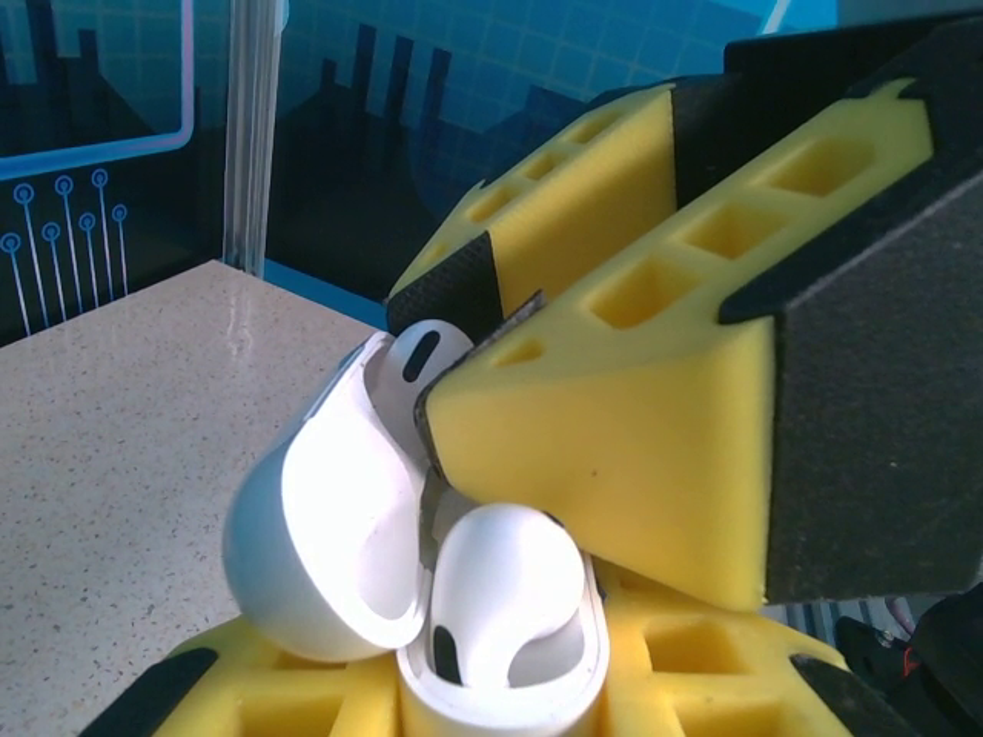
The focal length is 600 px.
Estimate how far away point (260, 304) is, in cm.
68.0
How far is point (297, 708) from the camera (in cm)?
6.1
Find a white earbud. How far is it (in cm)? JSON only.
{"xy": [510, 567], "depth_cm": 5.9}
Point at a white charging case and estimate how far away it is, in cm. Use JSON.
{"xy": [329, 556], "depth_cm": 5.8}
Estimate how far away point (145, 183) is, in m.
0.607
